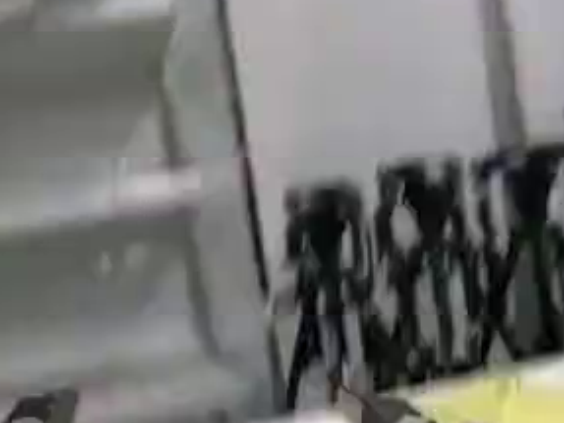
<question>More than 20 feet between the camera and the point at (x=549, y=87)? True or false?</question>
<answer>false</answer>
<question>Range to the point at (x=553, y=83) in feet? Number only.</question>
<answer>6.8</answer>
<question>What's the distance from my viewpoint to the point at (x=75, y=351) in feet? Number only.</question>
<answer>3.4</answer>
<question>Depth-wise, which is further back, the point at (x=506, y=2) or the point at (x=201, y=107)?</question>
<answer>point at (x=506, y=2)</answer>
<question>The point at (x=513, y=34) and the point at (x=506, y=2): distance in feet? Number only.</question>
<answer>0.3</answer>
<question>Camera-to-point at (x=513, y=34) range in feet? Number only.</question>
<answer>6.6</answer>
